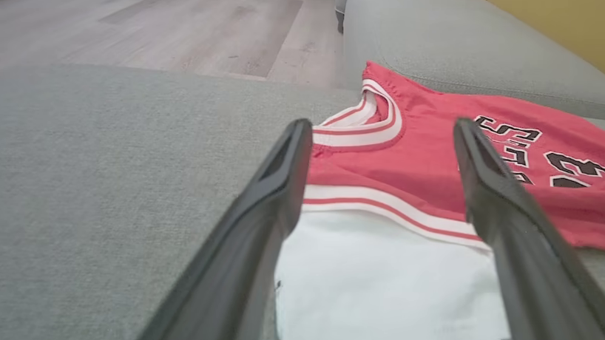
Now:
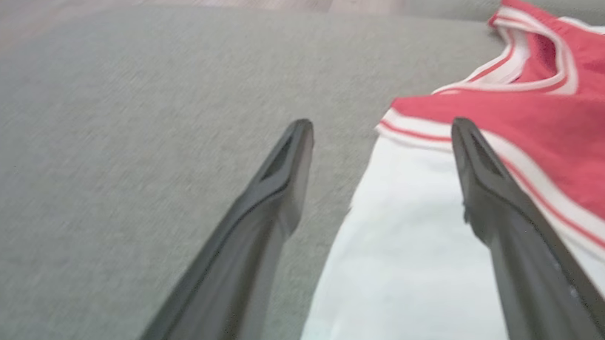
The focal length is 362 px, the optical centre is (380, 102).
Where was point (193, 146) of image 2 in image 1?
[113, 205]
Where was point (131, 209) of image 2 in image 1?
[46, 263]
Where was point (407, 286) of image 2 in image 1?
[296, 327]
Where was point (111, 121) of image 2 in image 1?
[32, 179]
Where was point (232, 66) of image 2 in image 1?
[160, 130]
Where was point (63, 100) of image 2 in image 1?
out of view
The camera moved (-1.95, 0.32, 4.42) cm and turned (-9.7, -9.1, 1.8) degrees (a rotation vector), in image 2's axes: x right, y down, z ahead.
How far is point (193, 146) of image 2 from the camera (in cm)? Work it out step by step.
Match in image 1: (113, 205)
Lens distortion: too large to triangulate
Estimated depth ~ 19.9 cm
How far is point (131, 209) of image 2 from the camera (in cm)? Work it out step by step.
Match in image 1: (46, 263)
Lens distortion: too large to triangulate
Estimated depth ~ 16.5 cm
